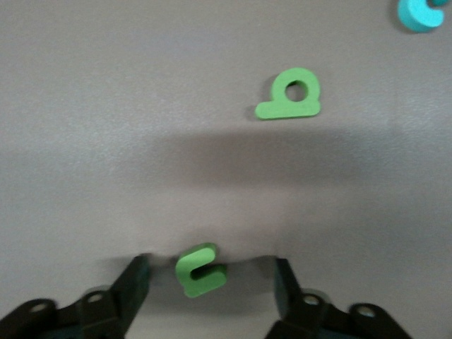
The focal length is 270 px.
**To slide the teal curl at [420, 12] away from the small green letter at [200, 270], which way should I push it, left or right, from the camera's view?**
right

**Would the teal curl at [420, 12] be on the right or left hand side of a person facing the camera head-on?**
left

